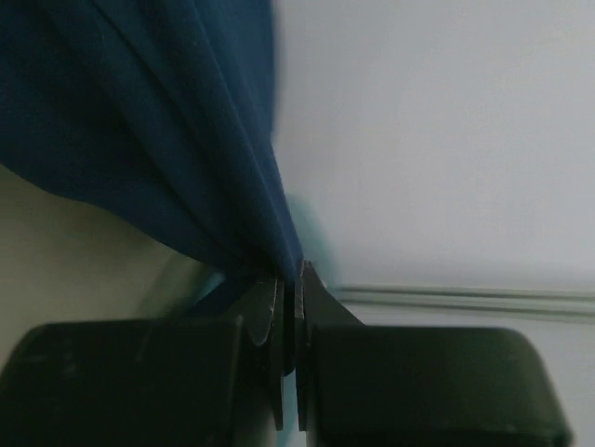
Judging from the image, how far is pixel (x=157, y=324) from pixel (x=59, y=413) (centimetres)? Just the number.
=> 1.0
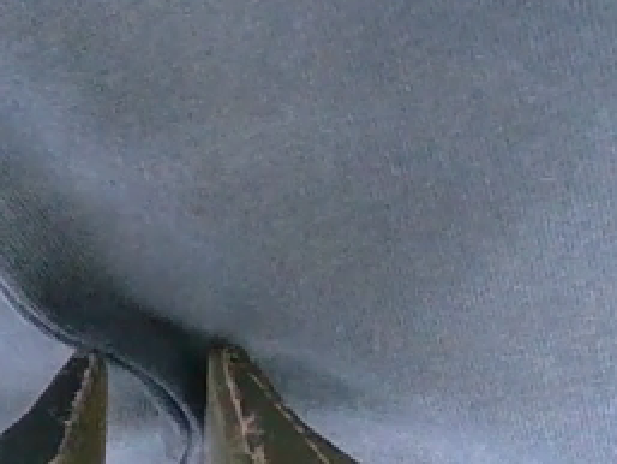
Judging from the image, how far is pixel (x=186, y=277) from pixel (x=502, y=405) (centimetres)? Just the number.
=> 5.1
